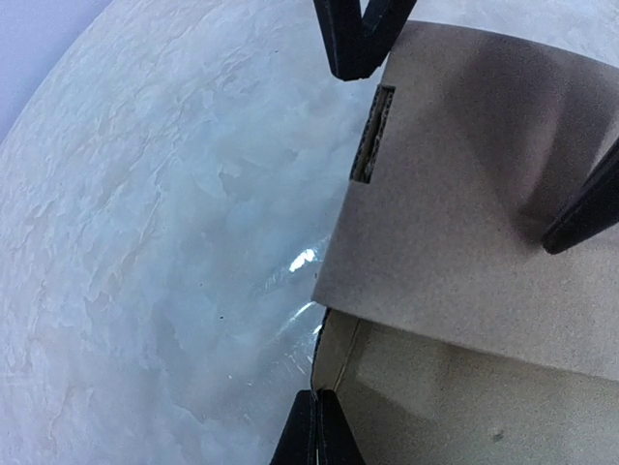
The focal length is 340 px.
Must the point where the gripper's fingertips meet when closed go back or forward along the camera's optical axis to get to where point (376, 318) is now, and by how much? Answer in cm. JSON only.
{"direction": "back", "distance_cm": 2.0}

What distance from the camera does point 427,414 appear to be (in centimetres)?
9.9

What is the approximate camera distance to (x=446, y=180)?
0.077 meters

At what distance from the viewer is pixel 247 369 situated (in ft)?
0.423

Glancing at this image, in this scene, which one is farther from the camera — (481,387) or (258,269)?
(258,269)

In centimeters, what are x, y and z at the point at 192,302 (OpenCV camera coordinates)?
(-5.2, 3.1, 14.5)

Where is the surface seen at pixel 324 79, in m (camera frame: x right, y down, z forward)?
(0.007, -0.076, 0.159)

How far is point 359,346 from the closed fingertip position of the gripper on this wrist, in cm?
2.6

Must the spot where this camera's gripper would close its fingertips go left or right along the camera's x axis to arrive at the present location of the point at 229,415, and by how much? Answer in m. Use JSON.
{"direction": "left", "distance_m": 0.035}

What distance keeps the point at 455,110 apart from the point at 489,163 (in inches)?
0.68

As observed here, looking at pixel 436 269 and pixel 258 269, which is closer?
pixel 436 269

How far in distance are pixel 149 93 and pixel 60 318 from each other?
0.518 feet

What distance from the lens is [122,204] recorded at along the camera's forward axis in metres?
0.176

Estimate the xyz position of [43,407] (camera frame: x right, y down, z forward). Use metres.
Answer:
(-0.178, 0.116, 0.157)

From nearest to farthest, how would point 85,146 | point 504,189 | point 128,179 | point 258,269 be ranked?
point 504,189, point 258,269, point 128,179, point 85,146

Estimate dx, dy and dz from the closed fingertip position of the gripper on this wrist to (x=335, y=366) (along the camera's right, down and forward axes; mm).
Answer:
(7, -6, 14)

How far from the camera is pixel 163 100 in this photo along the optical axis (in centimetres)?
19.2

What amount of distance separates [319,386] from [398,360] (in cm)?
2.8

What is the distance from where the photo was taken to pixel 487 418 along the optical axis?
92 mm

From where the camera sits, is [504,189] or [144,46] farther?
[144,46]

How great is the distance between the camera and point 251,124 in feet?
0.536

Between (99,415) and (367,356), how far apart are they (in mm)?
150

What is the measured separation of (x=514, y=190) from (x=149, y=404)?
168 mm

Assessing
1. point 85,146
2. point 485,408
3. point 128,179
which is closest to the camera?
point 485,408

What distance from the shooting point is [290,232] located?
14.0cm

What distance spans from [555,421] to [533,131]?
0.315ft

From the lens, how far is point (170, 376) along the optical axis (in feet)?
0.452
